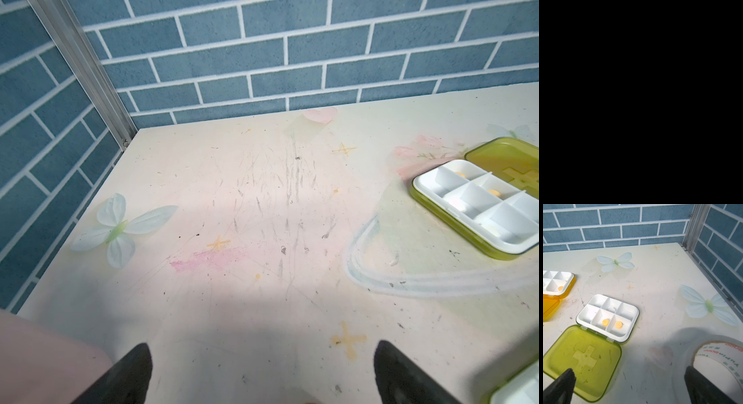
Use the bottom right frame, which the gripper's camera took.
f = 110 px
**Question:** Say whether the arm needs to shift left or right to align with the orange pillbox near (548, 283).
**Answer:** Left

**Question:** Wrist camera view: which way, up or down, to aim the gripper at the orange pillbox near (548, 283)?
**Answer:** Up

**Question:** hand lined up w/ the yellow-green pillbox near (607, 316) to within 2 centimetres? Reply YES or NO.
**Answer:** NO

**Question:** How far forward along the gripper's pointing direction does the orange pillbox near (548, 283) sit relative to the gripper's fingertips?
**Answer:** About 16.5 centimetres

